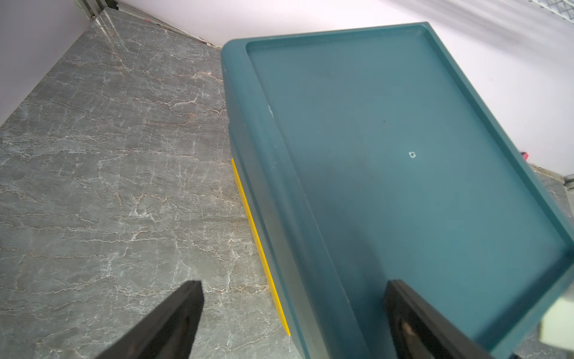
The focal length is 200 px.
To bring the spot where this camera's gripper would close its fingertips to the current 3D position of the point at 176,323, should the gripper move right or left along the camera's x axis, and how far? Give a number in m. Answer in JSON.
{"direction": "left", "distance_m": 0.045}

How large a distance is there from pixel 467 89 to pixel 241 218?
0.290m

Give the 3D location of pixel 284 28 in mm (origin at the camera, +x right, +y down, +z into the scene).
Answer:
(-10, -253, 366)

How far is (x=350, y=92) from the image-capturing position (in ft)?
0.437

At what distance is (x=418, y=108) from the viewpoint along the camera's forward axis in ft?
0.472

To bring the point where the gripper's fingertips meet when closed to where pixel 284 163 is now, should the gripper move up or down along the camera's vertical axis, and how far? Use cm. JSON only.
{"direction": "up", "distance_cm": 5.7}

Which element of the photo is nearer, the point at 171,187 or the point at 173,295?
the point at 173,295

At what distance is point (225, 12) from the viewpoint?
0.359 meters

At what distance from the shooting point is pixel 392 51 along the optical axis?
0.511 feet

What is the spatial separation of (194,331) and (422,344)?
0.310 feet

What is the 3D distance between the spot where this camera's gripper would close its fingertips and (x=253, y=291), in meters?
0.217

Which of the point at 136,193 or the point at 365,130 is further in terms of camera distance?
the point at 136,193

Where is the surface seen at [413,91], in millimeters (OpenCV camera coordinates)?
(91, -59, 148)

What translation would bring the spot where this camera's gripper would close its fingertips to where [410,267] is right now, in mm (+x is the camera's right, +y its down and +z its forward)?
(62, -7, 8)

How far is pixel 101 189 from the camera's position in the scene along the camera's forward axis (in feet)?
0.918

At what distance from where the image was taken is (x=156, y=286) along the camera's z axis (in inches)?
10.20

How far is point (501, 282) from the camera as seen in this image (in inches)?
4.41

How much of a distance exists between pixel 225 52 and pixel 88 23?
468 millimetres

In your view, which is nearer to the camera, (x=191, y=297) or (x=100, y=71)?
(x=191, y=297)

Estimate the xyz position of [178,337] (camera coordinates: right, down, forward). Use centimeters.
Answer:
(-4.5, 6.1, 8.1)

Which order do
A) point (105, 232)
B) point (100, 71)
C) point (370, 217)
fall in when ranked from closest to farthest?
point (370, 217) → point (105, 232) → point (100, 71)

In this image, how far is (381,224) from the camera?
0.107 meters

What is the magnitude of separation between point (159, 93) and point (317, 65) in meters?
0.327

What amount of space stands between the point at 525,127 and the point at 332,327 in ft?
2.116

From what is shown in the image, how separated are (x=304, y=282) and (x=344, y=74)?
0.123 m

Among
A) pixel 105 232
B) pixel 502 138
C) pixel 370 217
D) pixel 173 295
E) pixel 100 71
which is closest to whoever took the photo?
pixel 173 295

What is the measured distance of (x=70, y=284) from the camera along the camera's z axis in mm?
241
